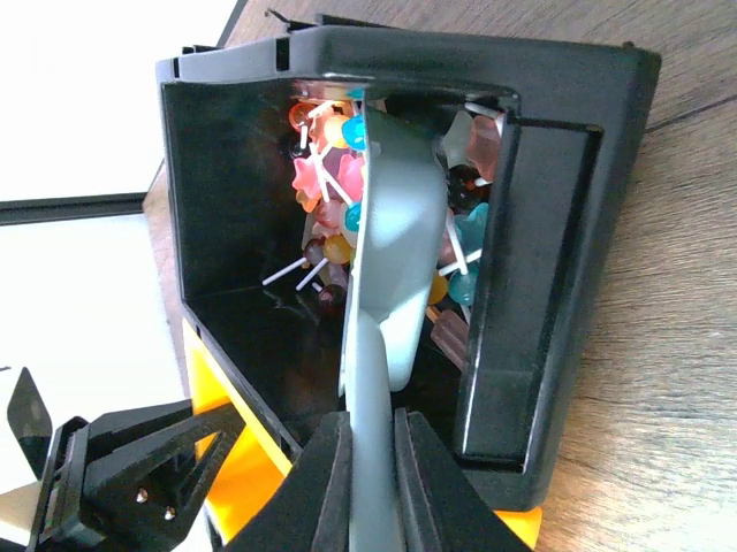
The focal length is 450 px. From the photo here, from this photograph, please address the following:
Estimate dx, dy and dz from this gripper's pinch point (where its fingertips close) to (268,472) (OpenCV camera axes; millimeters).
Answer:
(-59, 81, 168)

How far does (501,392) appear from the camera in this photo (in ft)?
0.33

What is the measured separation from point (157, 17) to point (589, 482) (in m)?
0.39

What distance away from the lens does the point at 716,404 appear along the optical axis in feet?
0.37

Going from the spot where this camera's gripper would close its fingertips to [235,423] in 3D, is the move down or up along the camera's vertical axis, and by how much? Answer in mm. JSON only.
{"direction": "down", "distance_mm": 50}

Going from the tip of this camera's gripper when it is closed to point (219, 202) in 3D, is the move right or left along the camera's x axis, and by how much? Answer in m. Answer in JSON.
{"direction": "left", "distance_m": 0.070}

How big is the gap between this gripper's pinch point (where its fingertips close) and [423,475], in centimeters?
3.1

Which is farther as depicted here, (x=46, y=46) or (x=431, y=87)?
(x=46, y=46)

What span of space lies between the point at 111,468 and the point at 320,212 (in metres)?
0.17

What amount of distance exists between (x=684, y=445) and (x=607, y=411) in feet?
0.07

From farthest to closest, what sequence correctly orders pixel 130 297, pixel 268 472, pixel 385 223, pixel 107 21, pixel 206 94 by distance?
pixel 130 297
pixel 107 21
pixel 268 472
pixel 206 94
pixel 385 223

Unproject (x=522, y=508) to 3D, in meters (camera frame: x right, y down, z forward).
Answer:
(0.039, 0.058, 0.110)

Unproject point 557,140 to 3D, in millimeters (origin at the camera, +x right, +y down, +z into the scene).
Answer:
(36, -26, 84)

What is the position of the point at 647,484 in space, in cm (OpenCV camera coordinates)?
(8.3, 6.2, 13.1)

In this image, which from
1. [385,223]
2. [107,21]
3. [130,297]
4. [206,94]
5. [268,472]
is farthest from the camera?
[130,297]

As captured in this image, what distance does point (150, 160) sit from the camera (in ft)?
1.94

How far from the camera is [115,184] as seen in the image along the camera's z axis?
2.155 ft

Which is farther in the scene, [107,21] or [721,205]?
[107,21]

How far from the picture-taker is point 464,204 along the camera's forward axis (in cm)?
14.6

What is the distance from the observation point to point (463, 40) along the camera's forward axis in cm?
8.1

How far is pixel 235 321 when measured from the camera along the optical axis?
0.676ft

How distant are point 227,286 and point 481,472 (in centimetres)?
16.2

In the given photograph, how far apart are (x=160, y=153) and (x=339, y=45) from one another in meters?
0.57

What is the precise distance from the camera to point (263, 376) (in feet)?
0.57

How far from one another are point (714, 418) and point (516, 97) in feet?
0.32

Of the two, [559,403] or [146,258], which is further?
[146,258]

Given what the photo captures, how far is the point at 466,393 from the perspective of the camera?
0.339 ft
